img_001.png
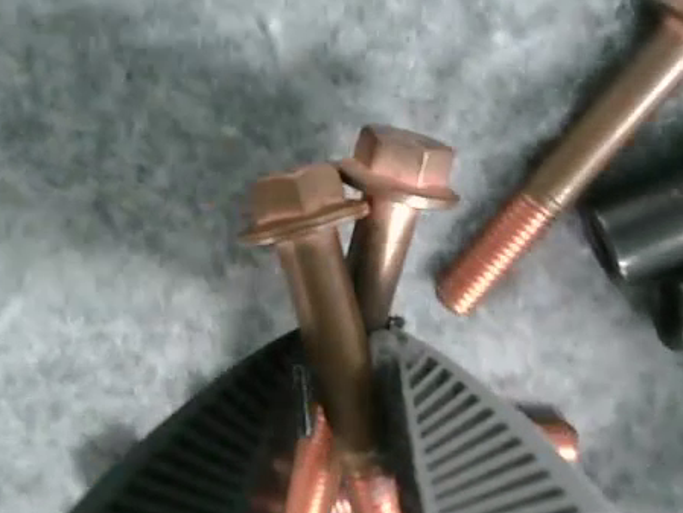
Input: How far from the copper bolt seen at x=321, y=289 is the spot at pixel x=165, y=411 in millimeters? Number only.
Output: 58
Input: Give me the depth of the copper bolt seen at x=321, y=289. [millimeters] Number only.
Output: 110
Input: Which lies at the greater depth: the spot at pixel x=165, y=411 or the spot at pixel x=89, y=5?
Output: spot at pixel x=165, y=411
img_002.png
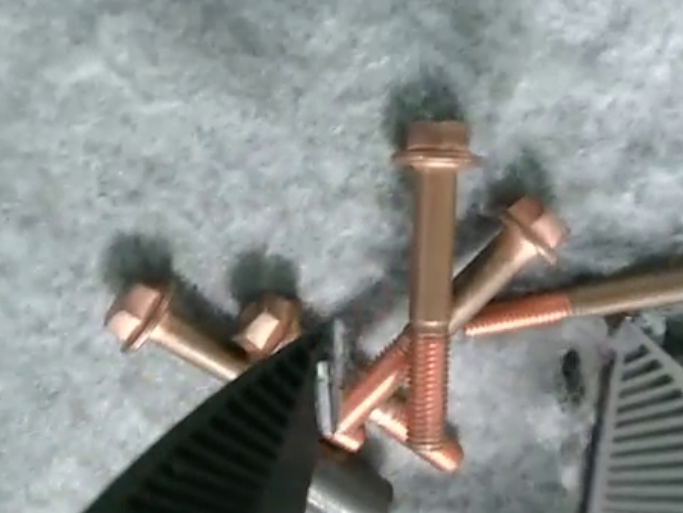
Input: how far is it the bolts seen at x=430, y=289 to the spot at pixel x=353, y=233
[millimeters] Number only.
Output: 24
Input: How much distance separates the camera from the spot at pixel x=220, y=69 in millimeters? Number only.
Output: 151
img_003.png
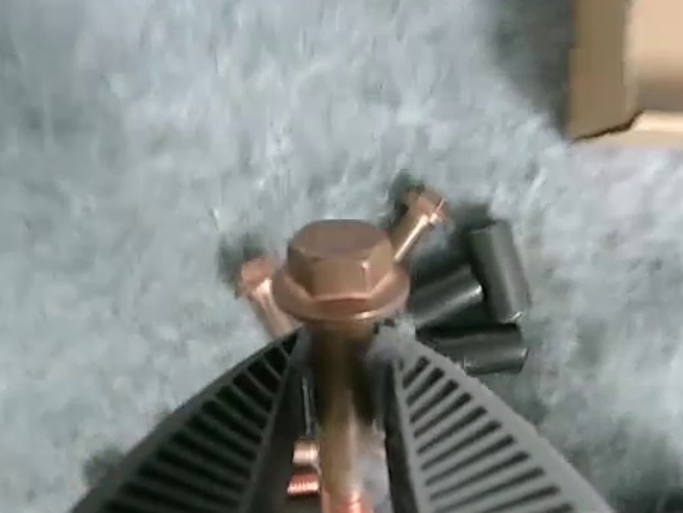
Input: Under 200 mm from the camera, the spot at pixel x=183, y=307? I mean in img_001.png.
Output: Yes
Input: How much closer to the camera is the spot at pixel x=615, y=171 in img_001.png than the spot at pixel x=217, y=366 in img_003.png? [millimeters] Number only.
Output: 121
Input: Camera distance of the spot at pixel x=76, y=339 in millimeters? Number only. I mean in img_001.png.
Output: 143
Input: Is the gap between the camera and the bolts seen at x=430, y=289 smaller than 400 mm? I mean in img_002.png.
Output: Yes
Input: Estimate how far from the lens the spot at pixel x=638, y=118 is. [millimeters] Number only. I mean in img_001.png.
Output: 115
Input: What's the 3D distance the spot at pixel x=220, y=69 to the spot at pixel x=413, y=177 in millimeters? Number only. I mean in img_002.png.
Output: 50
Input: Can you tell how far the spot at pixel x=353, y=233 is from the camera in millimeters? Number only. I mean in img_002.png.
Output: 166
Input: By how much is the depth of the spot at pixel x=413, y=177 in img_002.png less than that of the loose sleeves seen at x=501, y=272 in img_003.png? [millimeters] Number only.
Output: 79
